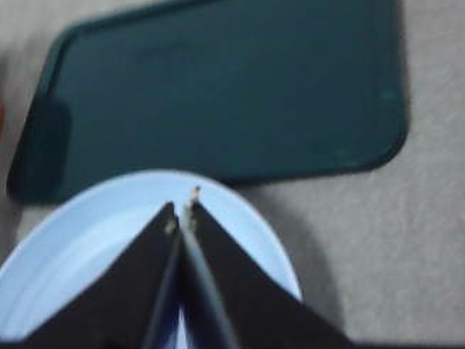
(1) Would you need to subtract from the plate located at (88, 253)'s x-coordinate to reach the centre's x?
Solution: no
(2) Would a person facing the camera need to reach to their right to get the plate located at (88, 253)?
Solution: yes
